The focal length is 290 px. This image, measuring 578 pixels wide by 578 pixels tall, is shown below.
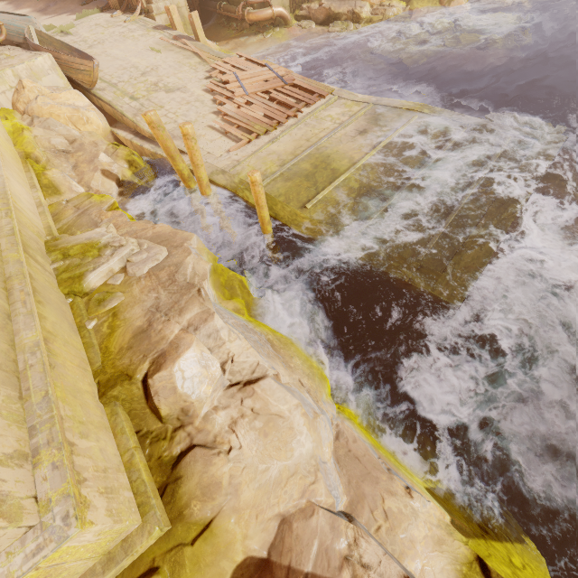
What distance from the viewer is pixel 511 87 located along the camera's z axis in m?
11.9

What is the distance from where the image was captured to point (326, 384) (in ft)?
14.4

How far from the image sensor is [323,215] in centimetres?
735

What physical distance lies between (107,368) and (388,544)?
3796 millimetres

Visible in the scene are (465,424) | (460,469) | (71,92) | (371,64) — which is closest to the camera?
(460,469)

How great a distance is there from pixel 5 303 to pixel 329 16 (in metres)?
22.7

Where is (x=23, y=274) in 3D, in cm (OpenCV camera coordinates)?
(-339, -19, 369)

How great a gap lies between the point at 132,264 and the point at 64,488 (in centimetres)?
370

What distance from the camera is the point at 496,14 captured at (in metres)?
17.0

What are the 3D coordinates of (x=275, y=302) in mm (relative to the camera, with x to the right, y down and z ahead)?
(-296, 296, 6105)

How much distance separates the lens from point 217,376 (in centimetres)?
359

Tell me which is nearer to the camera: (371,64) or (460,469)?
(460,469)

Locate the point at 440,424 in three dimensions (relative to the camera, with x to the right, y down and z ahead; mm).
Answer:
(2599, 2335, 4965)

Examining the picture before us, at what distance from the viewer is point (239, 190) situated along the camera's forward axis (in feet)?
26.9

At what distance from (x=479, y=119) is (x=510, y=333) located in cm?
734

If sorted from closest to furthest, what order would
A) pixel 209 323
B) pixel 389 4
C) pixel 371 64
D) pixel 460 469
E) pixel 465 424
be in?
1. pixel 209 323
2. pixel 460 469
3. pixel 465 424
4. pixel 371 64
5. pixel 389 4

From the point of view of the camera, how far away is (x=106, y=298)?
4.62 metres

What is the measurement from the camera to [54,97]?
10.5 meters

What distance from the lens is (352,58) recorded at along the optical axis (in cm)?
1556

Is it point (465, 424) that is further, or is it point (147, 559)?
point (465, 424)

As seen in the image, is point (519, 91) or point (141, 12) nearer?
point (519, 91)

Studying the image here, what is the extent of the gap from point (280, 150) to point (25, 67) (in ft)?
31.9

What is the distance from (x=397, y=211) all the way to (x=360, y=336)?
3.27 metres
